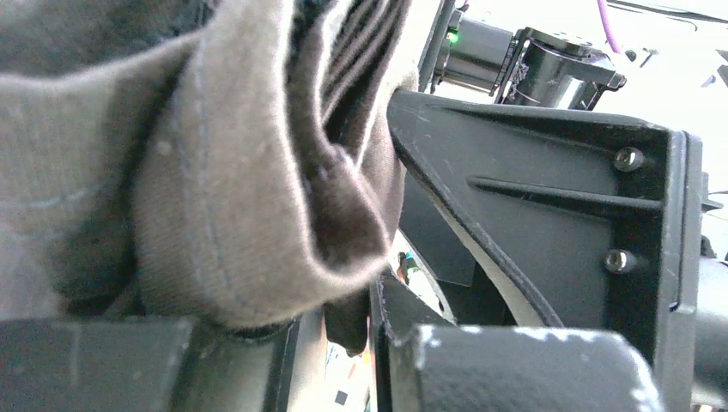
lateral correction for the cloth at pixel (201, 167) - Left by 0.8 inches
range to the cloth at pixel (201, 167) - 2.3 inches
